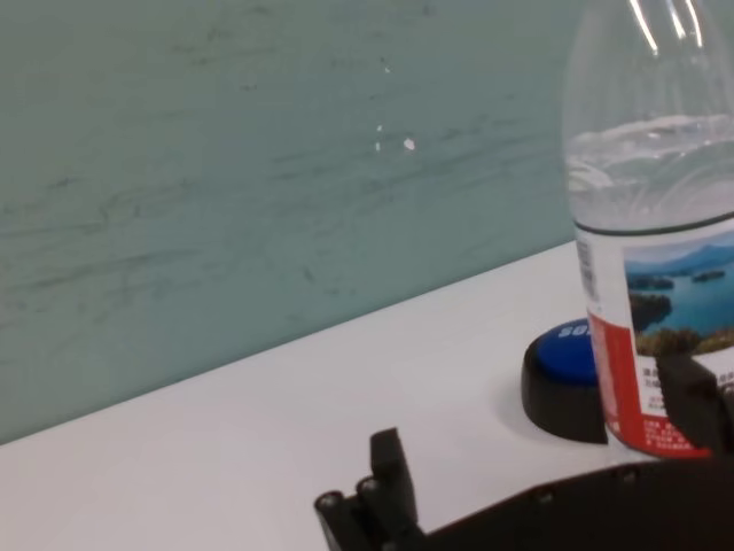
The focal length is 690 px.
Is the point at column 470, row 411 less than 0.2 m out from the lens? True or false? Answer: false
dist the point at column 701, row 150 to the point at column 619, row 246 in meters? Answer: 0.039
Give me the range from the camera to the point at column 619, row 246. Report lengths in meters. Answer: 0.236
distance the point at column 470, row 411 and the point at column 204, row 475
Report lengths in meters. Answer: 0.155
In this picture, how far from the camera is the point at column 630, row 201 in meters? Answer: 0.229
